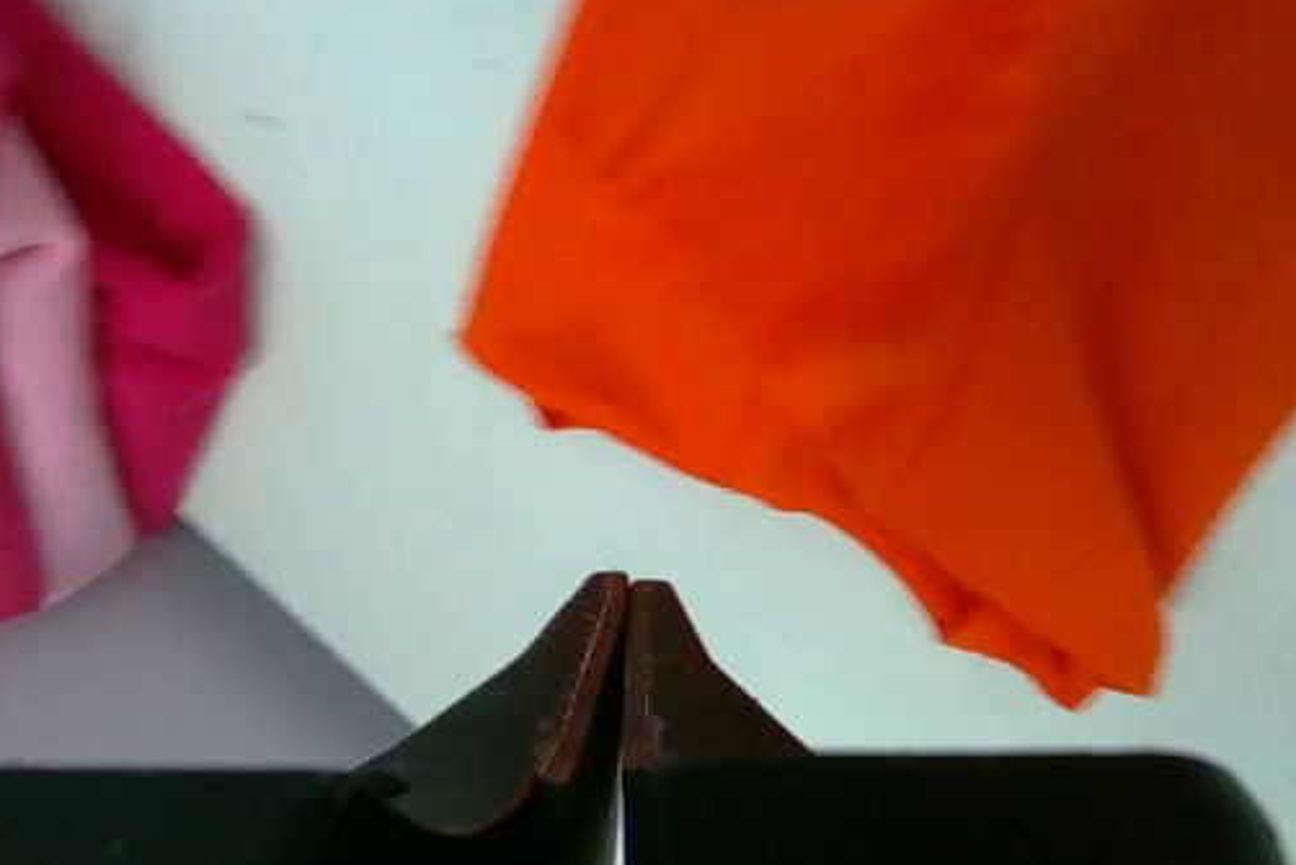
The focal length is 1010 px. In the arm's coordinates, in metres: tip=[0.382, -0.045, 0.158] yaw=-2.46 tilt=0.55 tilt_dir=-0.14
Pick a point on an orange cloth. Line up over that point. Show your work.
Orange cloth: pixel (964, 189)
Spot straight below the gripper: (842, 330)
Gap right in the picture ~ 0.025 m
Gap up in the picture ~ 0.037 m
Picture right, in the arm's axes = (cos(yaw), sin(yaw)) = (cos(-2.46), sin(-2.46)) = (-0.777, -0.630)
Picture up, in the arm's axes = (-sin(yaw), cos(yaw)) = (0.630, -0.777)
Move = gap right * picture right + gap up * picture up = 0.025 * (-0.777, -0.630) + 0.037 * (0.630, -0.777) = (0.004, -0.044) m
Goal = tip + move = (0.382, -0.045) + (0.004, -0.044) = (0.386, -0.089) m
Distance to move = sqrt(0.004**2 + (-0.044)**2) = 0.044 m
Lined up to begin with (within 0.02 m)? 0.044 >= 0.02, so no
